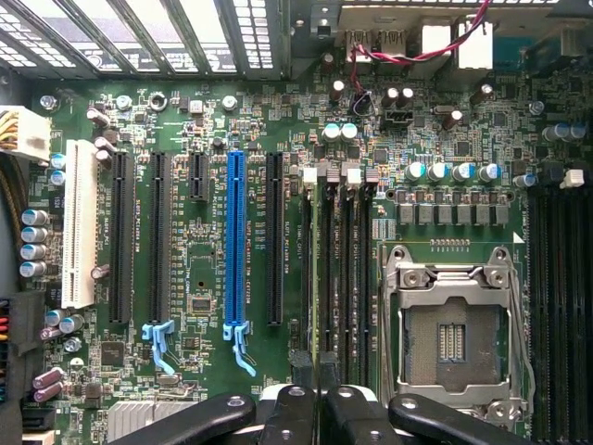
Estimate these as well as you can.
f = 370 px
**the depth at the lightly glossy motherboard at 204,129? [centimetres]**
20.2 cm

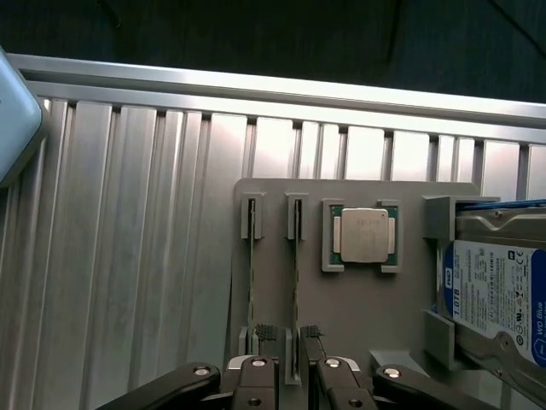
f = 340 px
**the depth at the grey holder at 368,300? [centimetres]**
27.8 cm

